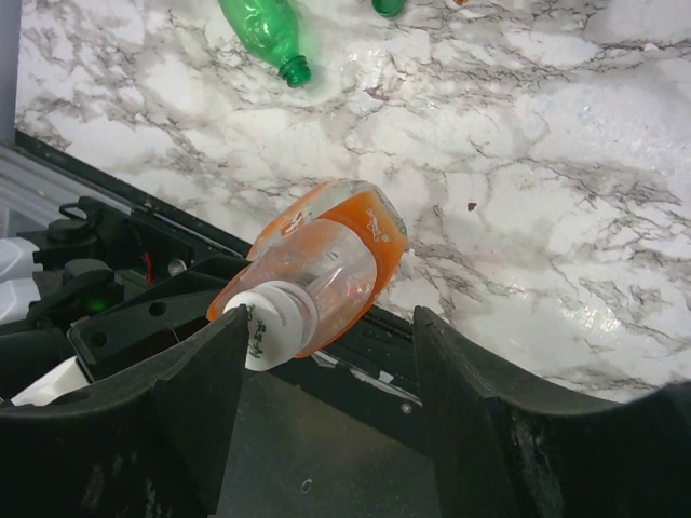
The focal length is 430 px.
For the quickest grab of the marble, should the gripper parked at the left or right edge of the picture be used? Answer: right
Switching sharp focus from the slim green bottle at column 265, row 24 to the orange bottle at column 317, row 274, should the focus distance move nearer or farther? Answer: nearer
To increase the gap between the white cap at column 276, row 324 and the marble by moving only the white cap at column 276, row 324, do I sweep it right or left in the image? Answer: left
